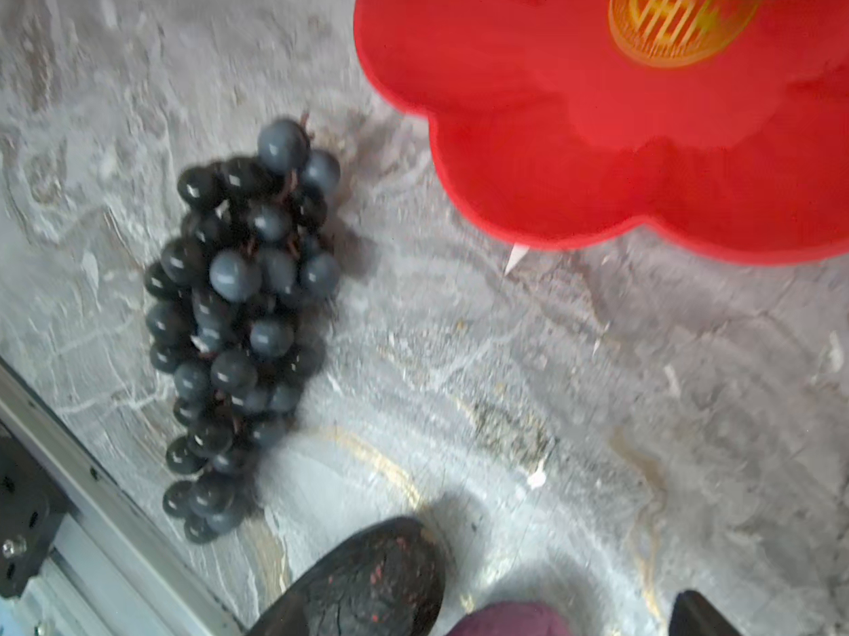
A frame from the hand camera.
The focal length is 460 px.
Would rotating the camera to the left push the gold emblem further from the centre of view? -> Yes.
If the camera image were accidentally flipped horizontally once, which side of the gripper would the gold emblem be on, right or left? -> Left.
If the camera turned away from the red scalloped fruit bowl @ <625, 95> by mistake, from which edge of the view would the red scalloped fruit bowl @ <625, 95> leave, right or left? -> Right.
